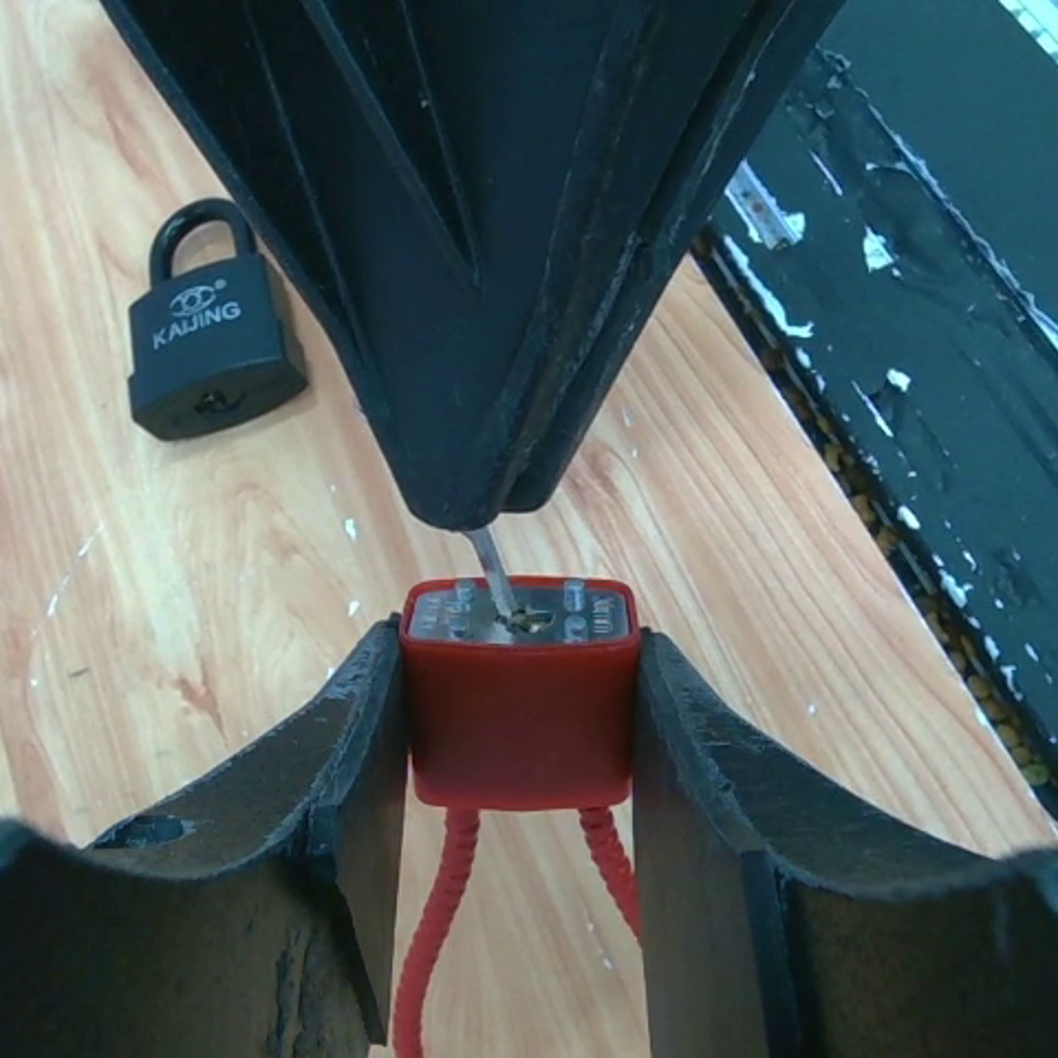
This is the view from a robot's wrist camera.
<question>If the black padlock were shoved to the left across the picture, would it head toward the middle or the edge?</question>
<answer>The edge</answer>
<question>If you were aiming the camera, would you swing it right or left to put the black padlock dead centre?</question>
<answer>Left</answer>
